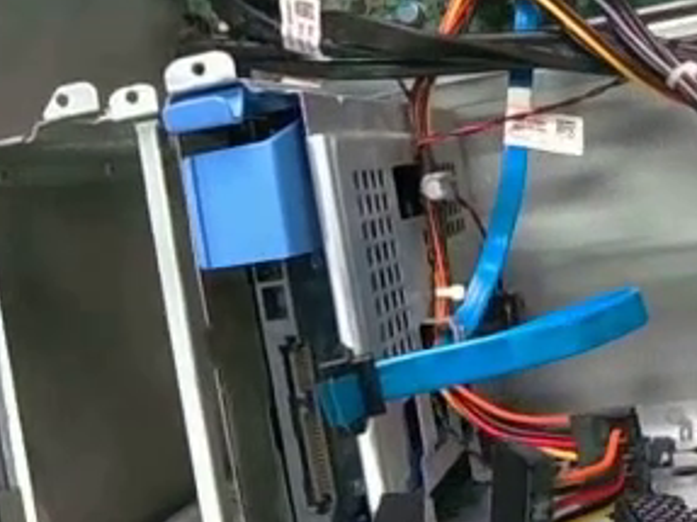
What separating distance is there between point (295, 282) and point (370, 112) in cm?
6.5

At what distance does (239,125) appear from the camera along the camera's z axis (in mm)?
228

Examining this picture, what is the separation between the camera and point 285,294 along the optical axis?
0.735ft

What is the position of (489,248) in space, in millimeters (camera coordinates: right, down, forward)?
(43, -4, 291)

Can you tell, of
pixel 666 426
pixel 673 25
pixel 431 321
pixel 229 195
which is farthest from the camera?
pixel 666 426

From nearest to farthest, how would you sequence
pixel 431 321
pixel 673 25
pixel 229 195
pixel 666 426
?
1. pixel 229 195
2. pixel 431 321
3. pixel 673 25
4. pixel 666 426

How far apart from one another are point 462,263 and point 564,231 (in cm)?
6.3

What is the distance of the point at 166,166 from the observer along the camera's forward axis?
9.08 inches

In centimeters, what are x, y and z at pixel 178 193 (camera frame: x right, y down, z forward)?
(-3.9, -1.6, 23.2)

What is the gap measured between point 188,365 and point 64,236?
0.266 feet

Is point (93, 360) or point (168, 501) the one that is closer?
point (93, 360)

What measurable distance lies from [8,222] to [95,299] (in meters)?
0.043

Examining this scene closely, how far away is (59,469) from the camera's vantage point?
26.8 centimetres

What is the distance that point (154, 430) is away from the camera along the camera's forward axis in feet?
1.045

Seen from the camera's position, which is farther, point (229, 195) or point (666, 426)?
point (666, 426)

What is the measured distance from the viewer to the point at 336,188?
22.8 centimetres

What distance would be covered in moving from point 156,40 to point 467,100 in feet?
0.374

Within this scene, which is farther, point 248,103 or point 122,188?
point 122,188

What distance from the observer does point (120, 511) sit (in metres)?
0.293

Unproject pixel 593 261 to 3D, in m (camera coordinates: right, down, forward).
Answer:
(0.091, 0.000, 0.351)

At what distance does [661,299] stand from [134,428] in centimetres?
18.5

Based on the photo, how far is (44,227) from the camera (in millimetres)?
284

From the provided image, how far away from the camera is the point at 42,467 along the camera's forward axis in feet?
0.855
